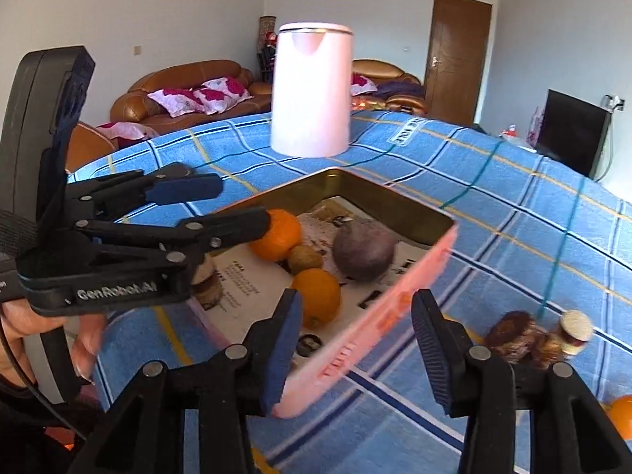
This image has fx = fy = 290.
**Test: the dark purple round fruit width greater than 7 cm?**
No

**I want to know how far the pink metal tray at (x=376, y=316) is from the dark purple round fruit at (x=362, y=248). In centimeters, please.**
6.1 cm

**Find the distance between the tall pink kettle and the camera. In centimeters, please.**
40.5 cm

